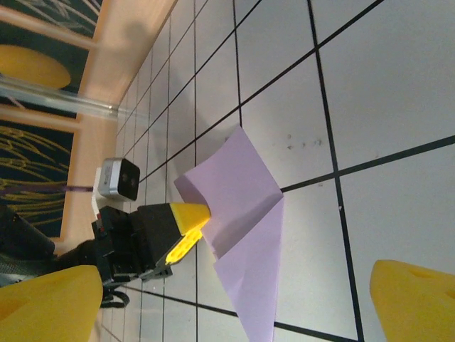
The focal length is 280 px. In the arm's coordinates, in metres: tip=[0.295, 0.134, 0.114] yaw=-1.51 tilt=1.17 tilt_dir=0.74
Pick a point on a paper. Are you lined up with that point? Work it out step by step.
Paper: pixel (250, 207)
Spot straight below the gripper: (396, 272)
Offset right in the image ≈ -0.118 m
Offset up in the image ≈ 0.058 m
Image right, in the arm's axes = (cos(yaw), sin(yaw)) = (cos(-1.51), sin(-1.51)) = (0.061, -0.998)
Image up, in the arm's axes = (-sin(yaw), cos(yaw)) = (0.998, 0.061)
Move = offset right × image right + offset up × image up = -0.118 × (0.061, -0.998) + 0.058 × (0.998, 0.061) = (0.051, 0.121) m
Target = tip + move = (0.295, 0.134) + (0.051, 0.121) = (0.346, 0.255) m
Length of the move = √(0.051² + 0.121²) = 0.131 m
Lined up (within 0.02 m)? 0.131 ≥ 0.02, so no
